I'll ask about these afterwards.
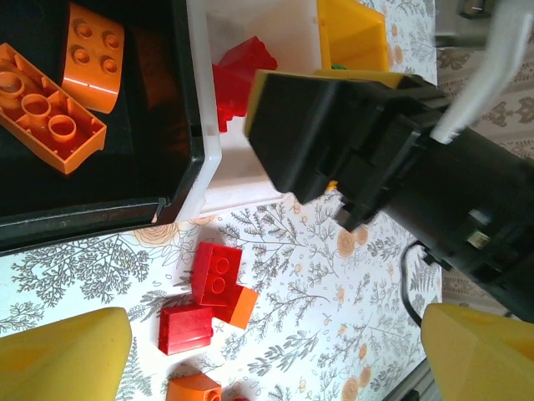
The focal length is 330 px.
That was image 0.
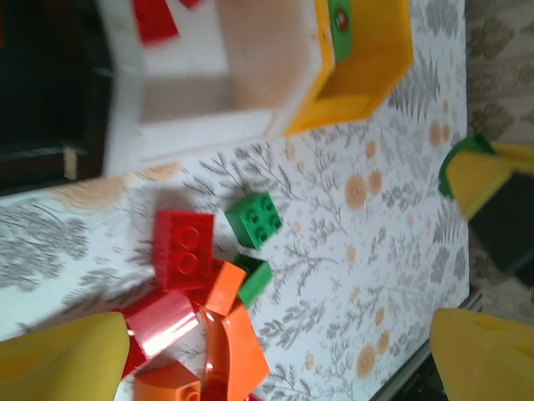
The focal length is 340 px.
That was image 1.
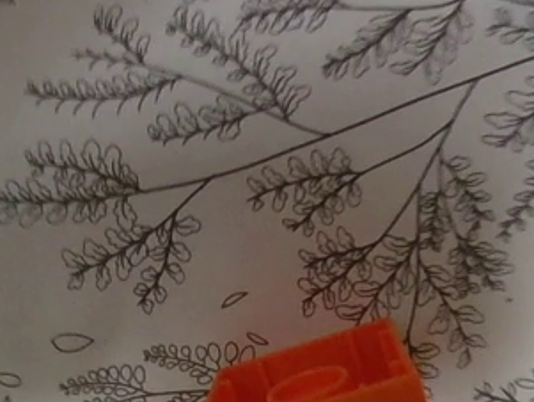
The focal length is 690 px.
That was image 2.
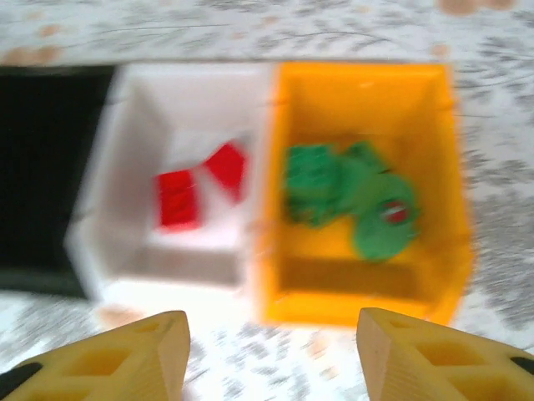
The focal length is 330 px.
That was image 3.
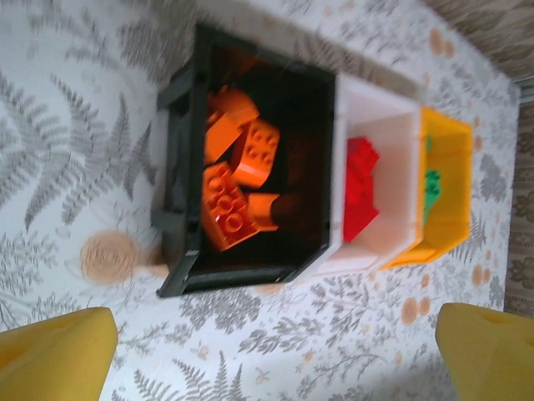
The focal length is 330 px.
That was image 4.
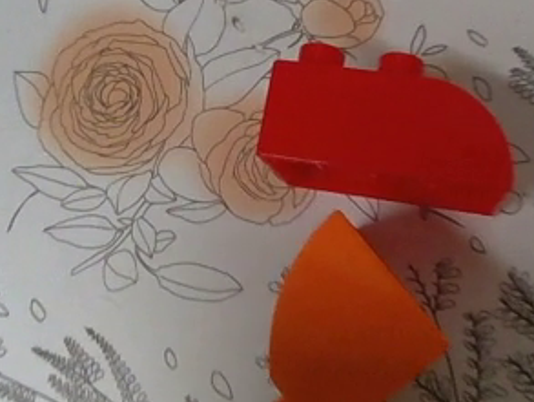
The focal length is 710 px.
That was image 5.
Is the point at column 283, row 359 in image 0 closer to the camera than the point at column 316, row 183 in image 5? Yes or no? no
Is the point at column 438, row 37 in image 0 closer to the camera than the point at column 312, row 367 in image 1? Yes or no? yes
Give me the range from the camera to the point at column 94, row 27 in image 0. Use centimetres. about 19.8 cm
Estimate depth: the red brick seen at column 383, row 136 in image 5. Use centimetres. about 12.9 cm
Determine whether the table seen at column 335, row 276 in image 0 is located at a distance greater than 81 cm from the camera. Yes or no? no
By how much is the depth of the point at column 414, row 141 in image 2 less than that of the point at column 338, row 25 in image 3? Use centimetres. 22.5 cm
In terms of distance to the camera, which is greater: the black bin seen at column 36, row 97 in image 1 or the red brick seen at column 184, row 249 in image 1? the red brick
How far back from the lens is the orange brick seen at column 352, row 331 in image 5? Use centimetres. about 12.5 cm
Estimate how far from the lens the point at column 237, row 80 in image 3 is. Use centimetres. about 24.3 cm
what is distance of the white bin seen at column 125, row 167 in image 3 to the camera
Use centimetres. about 24.3 cm
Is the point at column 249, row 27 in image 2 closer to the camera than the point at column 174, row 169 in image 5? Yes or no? yes
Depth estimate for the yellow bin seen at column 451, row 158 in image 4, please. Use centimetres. about 40.6 cm
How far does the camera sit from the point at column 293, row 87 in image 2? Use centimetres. about 11.7 cm
